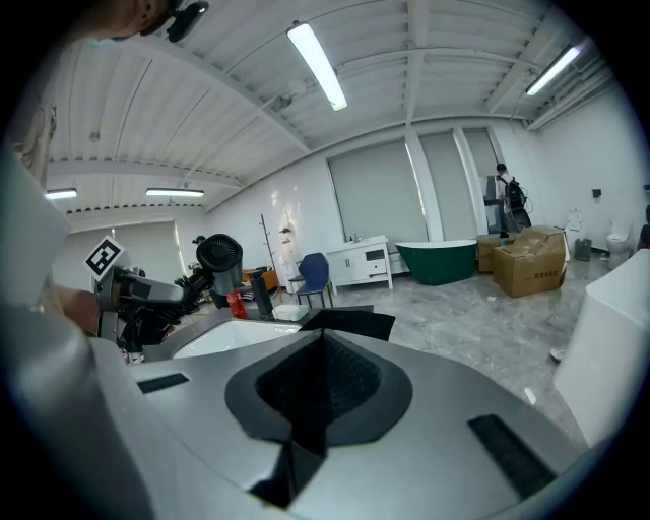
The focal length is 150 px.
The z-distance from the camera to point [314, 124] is 2.12 m.
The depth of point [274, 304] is 2.73 m.
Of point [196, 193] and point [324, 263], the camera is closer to point [324, 263].
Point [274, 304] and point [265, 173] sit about 2.85 m from each other.
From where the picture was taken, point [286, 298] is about 2.92 m away.
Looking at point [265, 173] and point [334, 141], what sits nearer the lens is point [334, 141].
